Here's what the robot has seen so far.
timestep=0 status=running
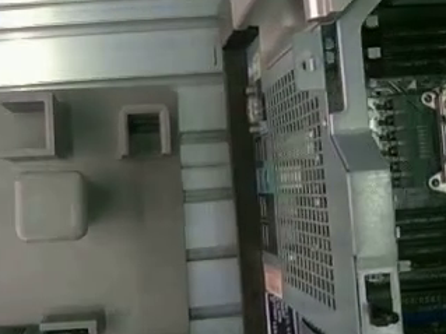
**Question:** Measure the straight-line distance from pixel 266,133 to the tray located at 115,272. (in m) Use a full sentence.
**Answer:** Going straight from pixel 266,133 to the tray located at 115,272 covers 0.134 m.

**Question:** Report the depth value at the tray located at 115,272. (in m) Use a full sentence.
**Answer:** Along the camera's viewing axis, the tray located at 115,272 is 0.361 m out.

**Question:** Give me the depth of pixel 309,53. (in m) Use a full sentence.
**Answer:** Relative to the camera, pixel 309,53 sits at a depth of 0.233 m.

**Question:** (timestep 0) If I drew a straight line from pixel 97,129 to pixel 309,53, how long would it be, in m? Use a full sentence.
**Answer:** The distance from pixel 97,129 to pixel 309,53 is 0.177 m.

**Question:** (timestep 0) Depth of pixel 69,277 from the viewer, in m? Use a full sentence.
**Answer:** From the look of it, pixel 69,277 is 0.356 m from the camera.

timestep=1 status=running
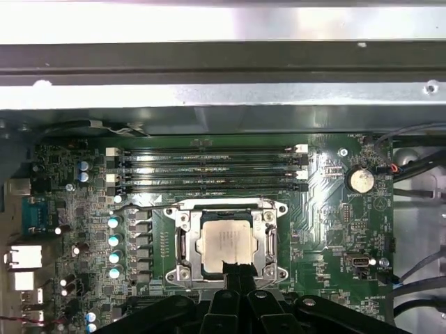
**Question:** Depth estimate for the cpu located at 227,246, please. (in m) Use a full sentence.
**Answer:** The range from the camera to the cpu located at 227,246 is 0.225 m.

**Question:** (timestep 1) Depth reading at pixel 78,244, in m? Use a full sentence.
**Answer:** Relative to the camera, pixel 78,244 sits at a depth of 0.225 m.

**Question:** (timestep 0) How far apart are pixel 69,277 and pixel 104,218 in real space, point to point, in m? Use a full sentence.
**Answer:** The straight-line distance between pixel 69,277 and pixel 104,218 is 0.045 m.

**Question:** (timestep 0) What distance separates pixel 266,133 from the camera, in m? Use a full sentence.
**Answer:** The camera is separated from pixel 266,133 by 0.337 m.

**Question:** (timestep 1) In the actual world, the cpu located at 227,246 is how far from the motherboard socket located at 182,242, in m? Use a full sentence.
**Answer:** The Euclidean distance from the cpu located at 227,246 to the motherboard socket located at 182,242 measures 0.037 m.

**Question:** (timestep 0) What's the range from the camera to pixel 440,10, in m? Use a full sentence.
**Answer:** Pixel 440,10 has a depth from the camera of 0.389 m.

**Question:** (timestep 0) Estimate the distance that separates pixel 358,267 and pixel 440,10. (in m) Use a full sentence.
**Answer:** A straight line from pixel 358,267 to pixel 440,10 would be 0.242 m long.

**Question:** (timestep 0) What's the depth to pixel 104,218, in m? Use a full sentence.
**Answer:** Along the camera's viewing axis, pixel 104,218 is 0.361 m out.

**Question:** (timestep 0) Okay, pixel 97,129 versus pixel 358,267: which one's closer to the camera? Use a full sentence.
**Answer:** Weighing pixel 97,129 against pixel 358,267 for camera distance, the nearer is pixel 358,267.

